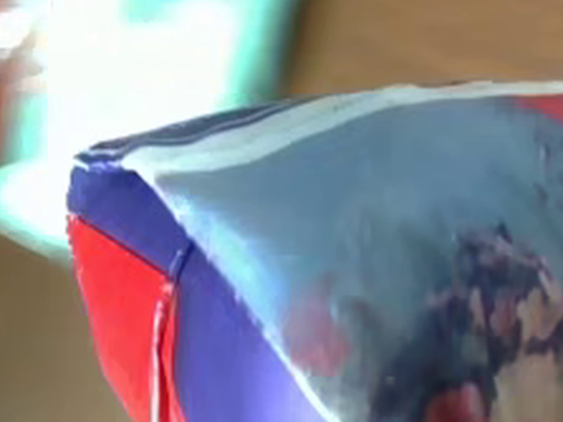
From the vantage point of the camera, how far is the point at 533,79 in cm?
20.5

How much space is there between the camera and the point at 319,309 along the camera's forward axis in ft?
0.20

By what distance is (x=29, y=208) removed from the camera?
253 millimetres

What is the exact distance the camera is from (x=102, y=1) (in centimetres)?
23.4

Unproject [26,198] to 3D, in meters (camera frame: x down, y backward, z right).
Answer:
(-0.003, -0.253, -0.075)

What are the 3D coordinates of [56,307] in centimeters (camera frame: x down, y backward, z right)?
(3.8, -32.7, -8.7)

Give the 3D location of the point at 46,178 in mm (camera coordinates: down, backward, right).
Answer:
(-9, -247, -67)

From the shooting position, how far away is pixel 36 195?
25.0cm

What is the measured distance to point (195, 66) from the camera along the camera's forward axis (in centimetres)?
22.9

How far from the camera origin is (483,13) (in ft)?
0.70

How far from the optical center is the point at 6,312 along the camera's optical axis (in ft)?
1.14

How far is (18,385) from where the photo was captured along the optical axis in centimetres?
34.8
